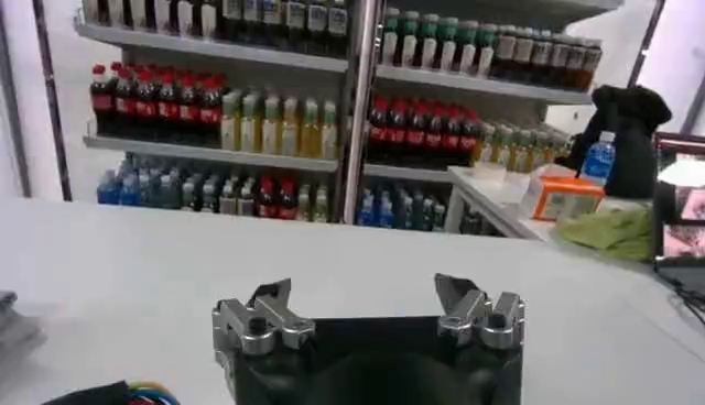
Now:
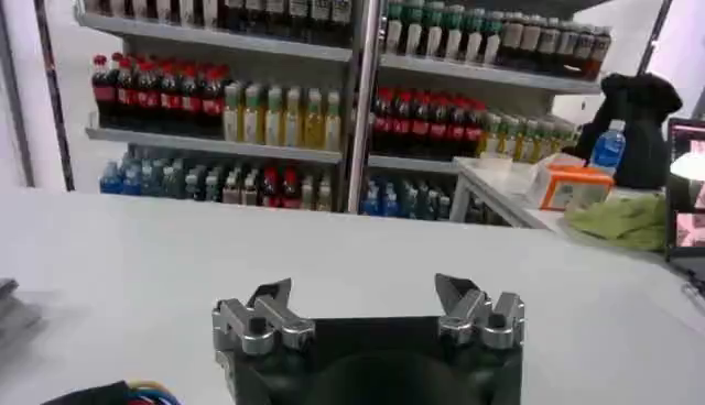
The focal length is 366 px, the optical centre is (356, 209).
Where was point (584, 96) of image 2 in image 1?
[576, 106]
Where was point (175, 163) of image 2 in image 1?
[172, 171]
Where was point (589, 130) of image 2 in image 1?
[581, 141]
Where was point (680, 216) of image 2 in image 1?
[666, 227]
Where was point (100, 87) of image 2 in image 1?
[99, 96]
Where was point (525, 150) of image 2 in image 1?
[519, 159]
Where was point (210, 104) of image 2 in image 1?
[208, 113]
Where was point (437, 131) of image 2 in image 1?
[432, 140]
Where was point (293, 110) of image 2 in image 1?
[290, 119]
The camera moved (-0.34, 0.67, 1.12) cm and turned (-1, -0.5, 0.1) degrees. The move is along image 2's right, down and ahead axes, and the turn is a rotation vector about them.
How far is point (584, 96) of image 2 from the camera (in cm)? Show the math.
Same point in image 1: (576, 106)
Lens distortion: small
Corrected for the turn = (576, 106) rotated by (1, 0.5, -0.1) degrees = (581, 98)
Parallax in x = 581 - 584 = -3 px, too small to triangulate
Estimated depth ≈ 148.6 cm
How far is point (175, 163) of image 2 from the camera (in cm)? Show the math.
Same point in image 1: (172, 171)
Lens distortion: small
Corrected for the turn = (172, 171) rotated by (1, 0.5, -0.1) degrees = (176, 165)
Parallax in y = 165 - 163 = 2 px, too small to triangulate
Estimated depth ≈ 143.2 cm
